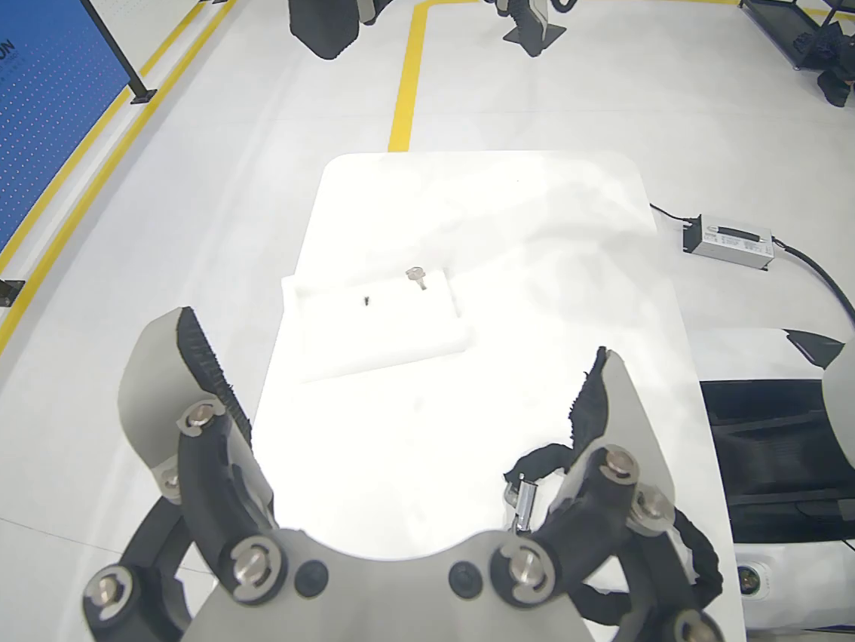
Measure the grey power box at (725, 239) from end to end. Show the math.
Actual size ≈ 29.2 cm
Edges: (684, 230), (773, 251)
Size in pixels = √((773 - 684)² + (251 - 230)²) = 91 px
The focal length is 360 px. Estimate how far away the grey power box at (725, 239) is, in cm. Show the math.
Distance from the camera = focal length × actual size / size in pixels = 360 × 29.2 / 91 = 115.5 cm
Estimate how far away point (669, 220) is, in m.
1.35
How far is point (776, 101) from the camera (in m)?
1.60
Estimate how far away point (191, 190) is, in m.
1.76
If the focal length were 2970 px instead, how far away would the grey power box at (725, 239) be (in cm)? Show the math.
Distance from the camera = focal length × actual size / size in pixels = 2970 × 29.2 / 91 = 953.0 cm
